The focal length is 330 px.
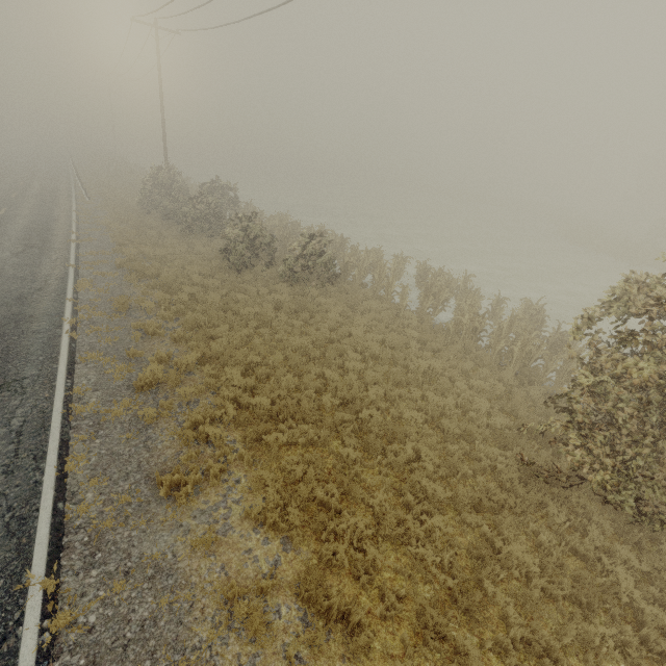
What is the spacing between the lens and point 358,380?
34.3 ft

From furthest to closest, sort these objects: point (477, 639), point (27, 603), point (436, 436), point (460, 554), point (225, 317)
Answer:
1. point (225, 317)
2. point (436, 436)
3. point (460, 554)
4. point (477, 639)
5. point (27, 603)

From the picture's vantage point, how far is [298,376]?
10641mm

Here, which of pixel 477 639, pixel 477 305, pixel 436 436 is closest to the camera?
pixel 477 639

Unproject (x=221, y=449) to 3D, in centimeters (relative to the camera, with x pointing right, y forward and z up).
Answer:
(-249, 741, -258)

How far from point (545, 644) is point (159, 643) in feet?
19.0

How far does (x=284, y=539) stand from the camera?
6.14m

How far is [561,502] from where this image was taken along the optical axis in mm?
7391

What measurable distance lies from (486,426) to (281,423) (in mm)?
5837

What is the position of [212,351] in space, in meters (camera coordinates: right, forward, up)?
(-3.69, 10.23, -0.56)

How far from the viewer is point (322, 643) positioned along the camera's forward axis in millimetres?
4668

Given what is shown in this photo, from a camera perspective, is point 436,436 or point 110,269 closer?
point 436,436

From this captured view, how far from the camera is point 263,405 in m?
8.85

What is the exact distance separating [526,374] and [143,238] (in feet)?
66.8

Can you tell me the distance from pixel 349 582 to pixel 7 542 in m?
5.61

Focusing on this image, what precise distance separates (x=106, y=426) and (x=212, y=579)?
453 cm

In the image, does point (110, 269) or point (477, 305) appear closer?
point (477, 305)

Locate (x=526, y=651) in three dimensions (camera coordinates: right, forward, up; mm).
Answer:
(3023, 5215, -4995)

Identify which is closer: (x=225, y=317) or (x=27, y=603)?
(x=27, y=603)
